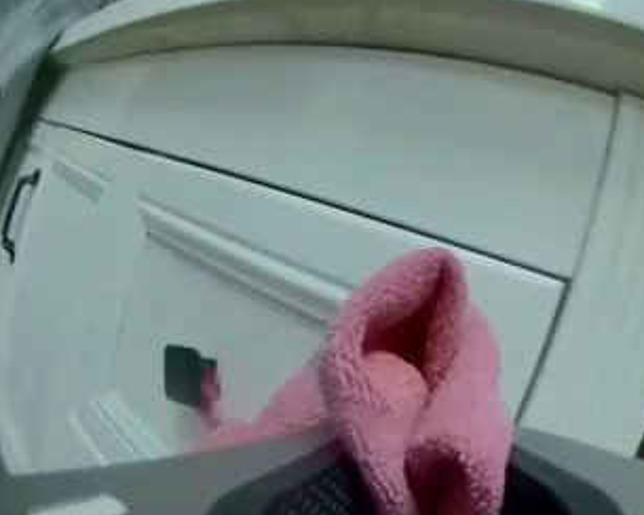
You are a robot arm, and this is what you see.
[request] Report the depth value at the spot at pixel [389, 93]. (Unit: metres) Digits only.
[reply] 0.145
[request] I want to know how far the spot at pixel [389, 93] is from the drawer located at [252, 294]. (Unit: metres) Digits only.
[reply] 0.120
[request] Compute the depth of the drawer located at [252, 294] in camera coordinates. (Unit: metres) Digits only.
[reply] 0.165
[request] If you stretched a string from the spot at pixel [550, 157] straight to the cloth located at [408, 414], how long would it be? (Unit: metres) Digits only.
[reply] 0.113
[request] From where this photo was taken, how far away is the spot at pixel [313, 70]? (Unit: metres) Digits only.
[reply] 0.172
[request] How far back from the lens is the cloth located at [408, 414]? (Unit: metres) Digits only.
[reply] 0.078
